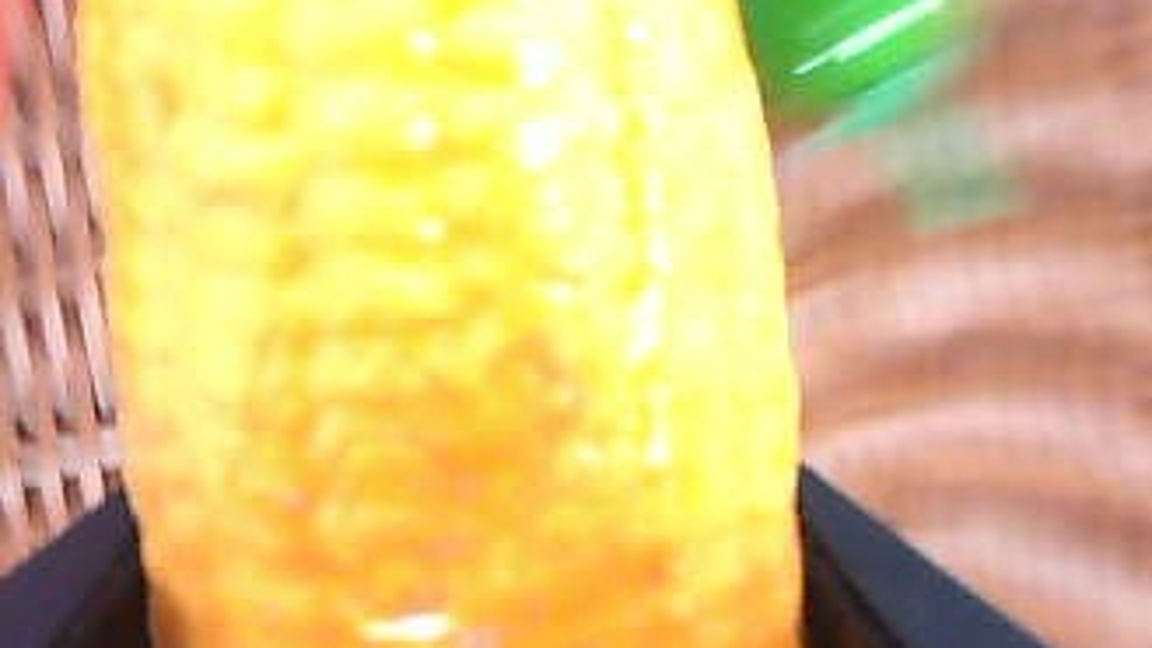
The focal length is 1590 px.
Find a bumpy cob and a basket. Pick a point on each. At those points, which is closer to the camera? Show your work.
Bumpy cob: pixel (432, 232), depth ~ 8.3 cm
Basket: pixel (1080, 338), depth ~ 20.7 cm
Compare the depths: 8.3 < 20.7
Closer: bumpy cob
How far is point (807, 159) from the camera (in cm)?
22.7
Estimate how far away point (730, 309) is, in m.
0.09
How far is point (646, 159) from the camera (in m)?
0.09
